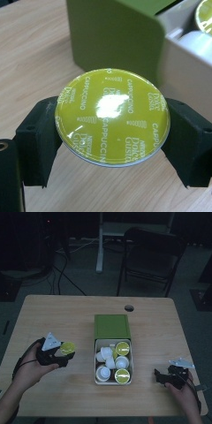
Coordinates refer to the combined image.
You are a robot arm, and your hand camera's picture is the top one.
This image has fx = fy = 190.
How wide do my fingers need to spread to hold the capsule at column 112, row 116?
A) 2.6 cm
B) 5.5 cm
B)
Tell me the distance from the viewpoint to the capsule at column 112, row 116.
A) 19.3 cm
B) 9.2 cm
B)
